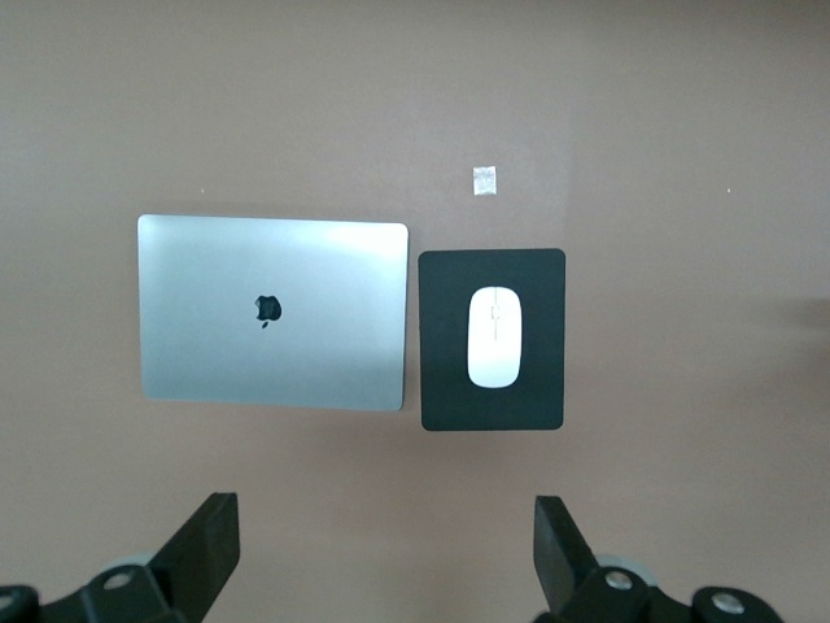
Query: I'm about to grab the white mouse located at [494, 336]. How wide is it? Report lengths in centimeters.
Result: ~5.9 centimeters
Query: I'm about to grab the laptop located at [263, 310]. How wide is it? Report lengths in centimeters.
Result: ~20.8 centimeters
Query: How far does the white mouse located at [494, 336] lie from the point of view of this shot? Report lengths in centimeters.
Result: ~56.9 centimeters
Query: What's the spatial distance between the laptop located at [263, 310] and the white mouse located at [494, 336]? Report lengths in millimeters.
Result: ~260 millimeters
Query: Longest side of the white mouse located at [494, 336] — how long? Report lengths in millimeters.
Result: ~114 millimeters
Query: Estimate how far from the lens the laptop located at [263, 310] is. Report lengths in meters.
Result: ~0.561 meters
